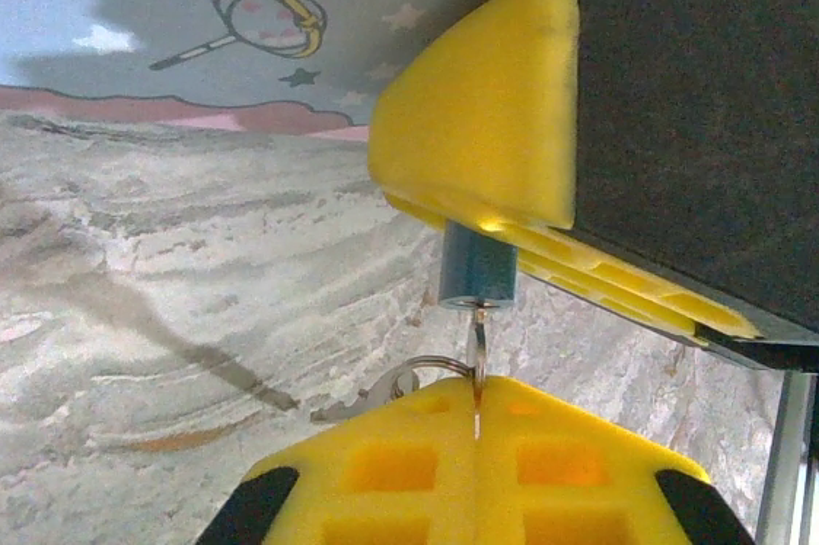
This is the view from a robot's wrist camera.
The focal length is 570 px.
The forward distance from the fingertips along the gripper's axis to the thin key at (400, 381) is 3 centimetres.
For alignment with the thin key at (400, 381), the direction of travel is left.
